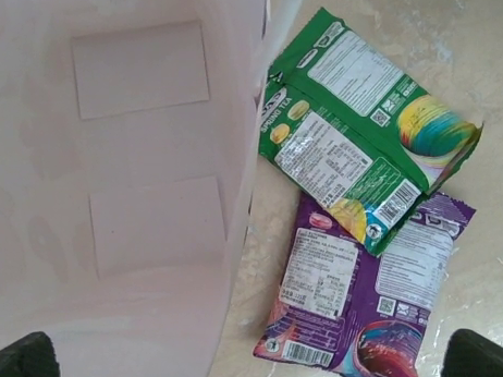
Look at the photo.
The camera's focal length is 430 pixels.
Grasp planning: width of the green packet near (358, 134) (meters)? 0.163 m
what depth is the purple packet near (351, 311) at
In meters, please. 0.312 m
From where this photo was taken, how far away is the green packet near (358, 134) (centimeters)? 31.8 cm
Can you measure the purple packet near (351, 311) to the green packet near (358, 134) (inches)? 5.2 in
